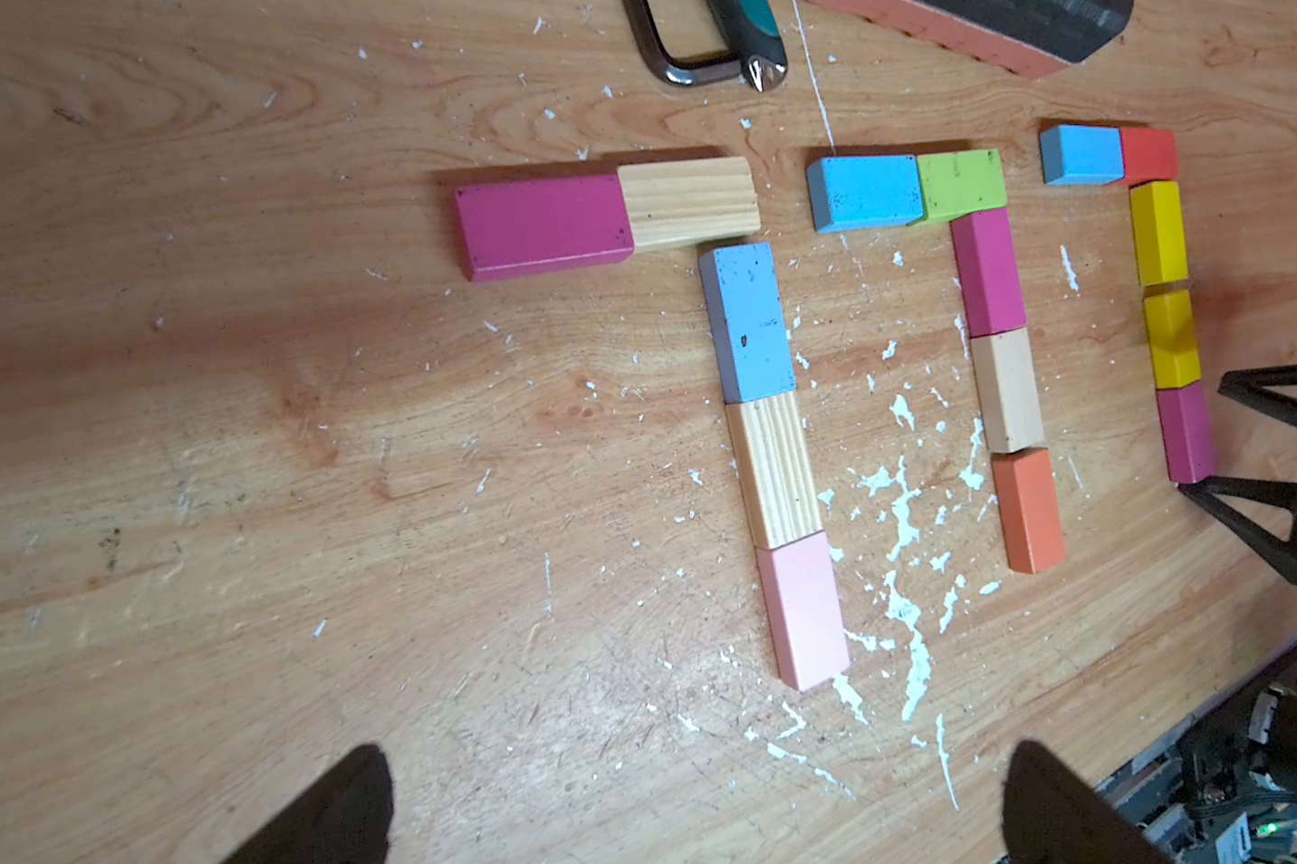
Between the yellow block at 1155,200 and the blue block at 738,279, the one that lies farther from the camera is the yellow block.
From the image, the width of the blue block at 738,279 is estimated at 3.1 cm.
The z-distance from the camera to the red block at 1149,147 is 39.6 cm.
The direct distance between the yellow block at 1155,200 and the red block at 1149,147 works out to 3.6 cm.
